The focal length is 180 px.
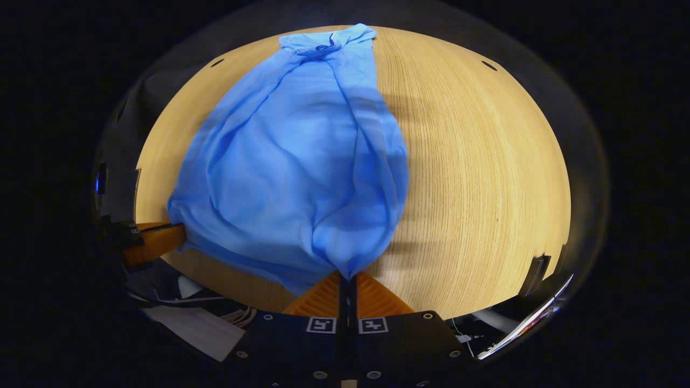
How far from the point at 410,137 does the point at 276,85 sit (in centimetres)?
17.8

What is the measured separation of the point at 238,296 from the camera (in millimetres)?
140

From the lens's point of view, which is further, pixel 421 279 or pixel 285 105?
pixel 285 105

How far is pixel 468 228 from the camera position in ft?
0.44

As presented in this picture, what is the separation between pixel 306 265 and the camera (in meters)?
0.14

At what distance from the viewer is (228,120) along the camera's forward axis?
5.92 inches

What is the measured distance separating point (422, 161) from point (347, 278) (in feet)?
0.44

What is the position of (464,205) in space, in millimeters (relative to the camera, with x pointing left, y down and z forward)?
(-113, 8, 138)

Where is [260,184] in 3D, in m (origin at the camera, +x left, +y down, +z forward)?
(0.078, -0.014, 0.142)

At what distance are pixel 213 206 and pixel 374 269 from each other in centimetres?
17.3

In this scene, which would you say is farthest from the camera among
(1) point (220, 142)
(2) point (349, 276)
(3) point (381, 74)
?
(3) point (381, 74)

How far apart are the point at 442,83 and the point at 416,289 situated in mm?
303

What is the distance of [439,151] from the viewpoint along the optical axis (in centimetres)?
14.9

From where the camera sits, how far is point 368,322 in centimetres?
6.1

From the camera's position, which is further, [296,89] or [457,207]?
[296,89]

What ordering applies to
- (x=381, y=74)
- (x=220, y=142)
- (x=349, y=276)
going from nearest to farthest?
(x=349, y=276)
(x=220, y=142)
(x=381, y=74)

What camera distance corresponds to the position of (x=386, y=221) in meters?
0.13

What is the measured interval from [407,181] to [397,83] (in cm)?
15.8

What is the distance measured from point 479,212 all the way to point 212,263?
304 mm

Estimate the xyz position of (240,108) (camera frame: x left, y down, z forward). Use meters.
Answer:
(0.129, -0.124, 0.154)

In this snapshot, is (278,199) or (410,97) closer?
(278,199)

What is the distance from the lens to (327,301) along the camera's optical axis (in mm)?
91

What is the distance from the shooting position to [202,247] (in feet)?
0.46
